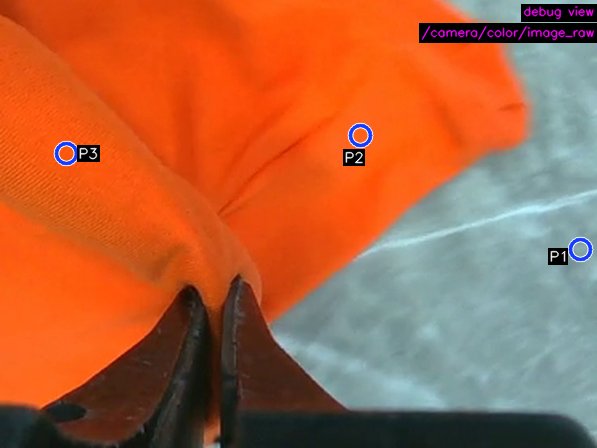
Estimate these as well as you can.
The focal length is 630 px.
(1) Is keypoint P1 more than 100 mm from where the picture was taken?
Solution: yes
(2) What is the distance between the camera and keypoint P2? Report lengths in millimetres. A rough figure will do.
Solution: 226
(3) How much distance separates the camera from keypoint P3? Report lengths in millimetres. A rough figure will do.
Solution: 129
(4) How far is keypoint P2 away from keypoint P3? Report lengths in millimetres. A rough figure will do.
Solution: 120
